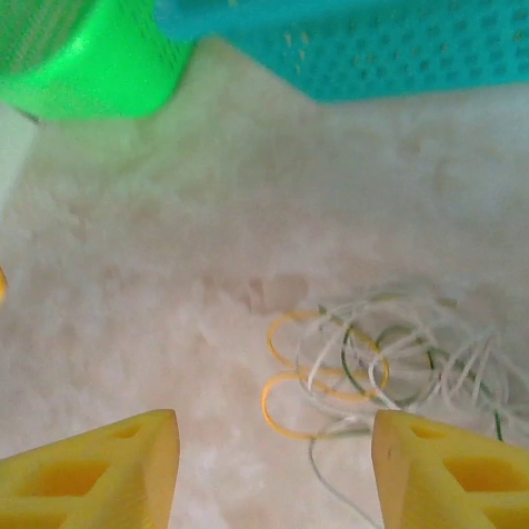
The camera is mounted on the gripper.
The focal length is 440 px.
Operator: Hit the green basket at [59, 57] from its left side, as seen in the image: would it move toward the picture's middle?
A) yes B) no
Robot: A) yes
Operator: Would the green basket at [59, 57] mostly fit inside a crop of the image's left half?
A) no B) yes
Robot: B) yes
